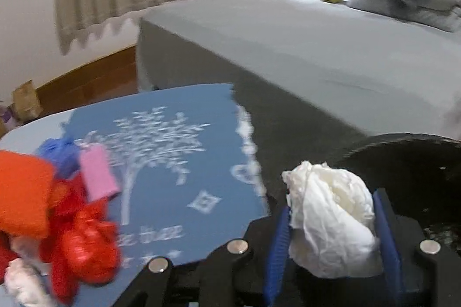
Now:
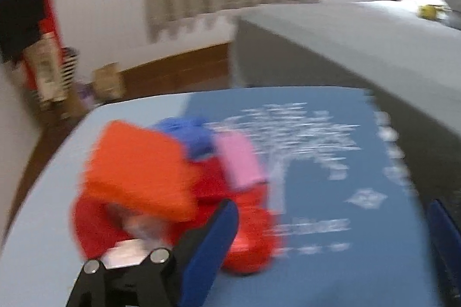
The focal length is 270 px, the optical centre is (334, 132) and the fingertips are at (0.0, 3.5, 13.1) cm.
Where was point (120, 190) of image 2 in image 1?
out of view
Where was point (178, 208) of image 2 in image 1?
[38, 227]
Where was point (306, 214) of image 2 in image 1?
[150, 222]
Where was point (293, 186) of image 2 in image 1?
[140, 195]
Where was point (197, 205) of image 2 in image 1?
[60, 222]
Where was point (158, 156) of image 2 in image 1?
[30, 179]
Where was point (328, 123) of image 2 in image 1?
[182, 126]
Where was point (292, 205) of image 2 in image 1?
[137, 215]
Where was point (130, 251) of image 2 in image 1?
[16, 269]
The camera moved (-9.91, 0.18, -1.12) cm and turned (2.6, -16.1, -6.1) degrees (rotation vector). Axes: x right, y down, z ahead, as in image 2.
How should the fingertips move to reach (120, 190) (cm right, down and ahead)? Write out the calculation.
Match in image 1: out of view, so can't triangulate
Estimated depth ≈ 14.1 cm
Right of the camera ≈ -15.0 cm
Down from the camera ≈ 4.1 cm
Offset = (right, down, depth) − fingertips = (-15.0, 4.1, 14.1) − (0.0, 3.5, 13.1) = (-15.0, 0.6, 1.0) cm
Between the fingers? no
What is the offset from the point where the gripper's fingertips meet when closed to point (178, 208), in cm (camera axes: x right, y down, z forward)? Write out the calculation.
Match in image 1: (38, 227)
Lens distortion: too large to triangulate
Estimated depth ≈ 17.8 cm
Right of the camera ≈ -12.2 cm
Down from the camera ≈ 5.9 cm
Offset = (right, down, depth) − fingertips = (-12.2, 5.9, 17.8) − (0.0, 3.5, 13.1) = (-12.2, 2.4, 4.7) cm
Between the fingers? no
